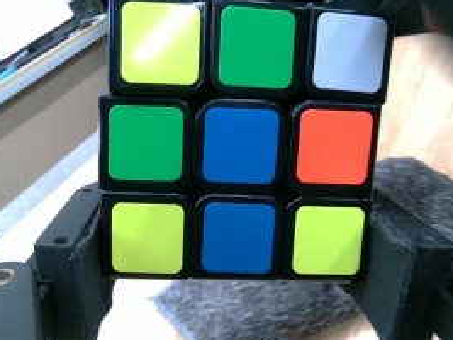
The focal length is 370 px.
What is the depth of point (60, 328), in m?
0.077
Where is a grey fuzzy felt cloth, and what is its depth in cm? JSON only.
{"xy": [240, 320], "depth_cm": 19.8}
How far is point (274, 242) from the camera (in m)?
0.086
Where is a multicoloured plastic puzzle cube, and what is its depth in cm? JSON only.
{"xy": [240, 106], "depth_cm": 8.2}
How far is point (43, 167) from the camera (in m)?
1.637
